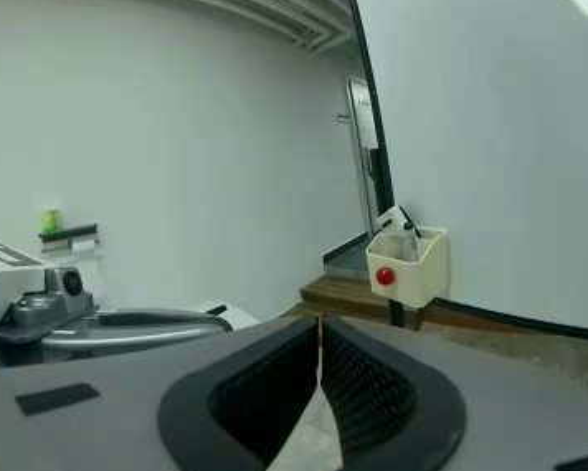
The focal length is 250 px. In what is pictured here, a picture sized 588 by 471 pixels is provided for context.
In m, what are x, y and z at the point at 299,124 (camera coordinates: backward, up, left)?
(-2.173, 1.029, -0.041)

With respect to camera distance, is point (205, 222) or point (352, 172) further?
point (352, 172)

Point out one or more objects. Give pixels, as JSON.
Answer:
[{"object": "big board", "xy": [582, 99]}, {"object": "small box", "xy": [408, 261]}]

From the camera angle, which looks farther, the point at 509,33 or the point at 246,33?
the point at 246,33

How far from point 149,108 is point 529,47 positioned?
1.735 m

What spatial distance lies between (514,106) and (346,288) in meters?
1.967

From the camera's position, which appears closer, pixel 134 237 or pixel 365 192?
pixel 134 237

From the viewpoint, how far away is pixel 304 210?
225.5cm

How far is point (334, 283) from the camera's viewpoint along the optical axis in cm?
222.4

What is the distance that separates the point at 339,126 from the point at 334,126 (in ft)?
0.288

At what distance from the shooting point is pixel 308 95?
2.235m

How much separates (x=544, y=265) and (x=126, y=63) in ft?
6.502

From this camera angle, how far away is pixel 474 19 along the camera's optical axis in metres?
0.227

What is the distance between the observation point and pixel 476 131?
0.298 m

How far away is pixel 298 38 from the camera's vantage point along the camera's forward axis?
1.959 metres

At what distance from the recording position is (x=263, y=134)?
1907 mm

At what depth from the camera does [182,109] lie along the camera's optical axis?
1.453 metres

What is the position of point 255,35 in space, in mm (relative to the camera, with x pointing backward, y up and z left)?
(-1758, 1726, 386)
